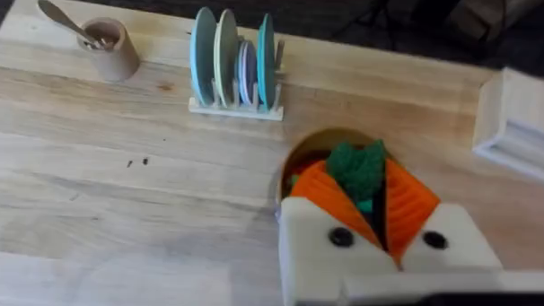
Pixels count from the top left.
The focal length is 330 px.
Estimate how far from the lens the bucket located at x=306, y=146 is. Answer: Close to 35.9 cm.
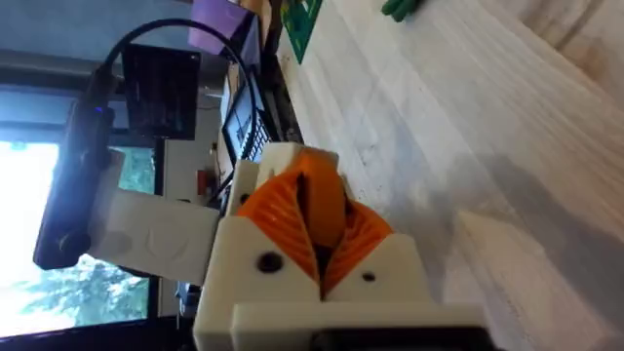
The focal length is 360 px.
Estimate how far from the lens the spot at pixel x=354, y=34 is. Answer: Close to 48.4 cm.
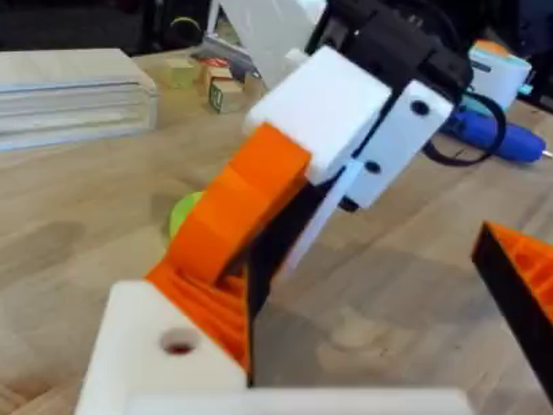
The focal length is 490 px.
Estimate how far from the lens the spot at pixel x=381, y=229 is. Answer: Close to 49.8 cm.
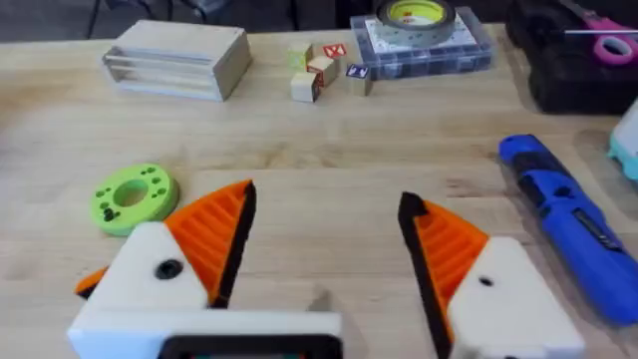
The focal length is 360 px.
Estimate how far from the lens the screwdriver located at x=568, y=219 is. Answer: Close to 32.8 cm.
